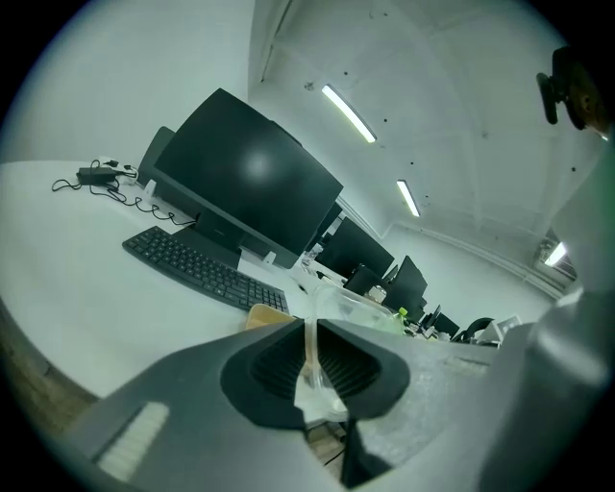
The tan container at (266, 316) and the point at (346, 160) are 134.4 inches apart.
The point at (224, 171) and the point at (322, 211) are 12.8 inches apart.
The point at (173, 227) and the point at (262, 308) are 14.4 inches apart.
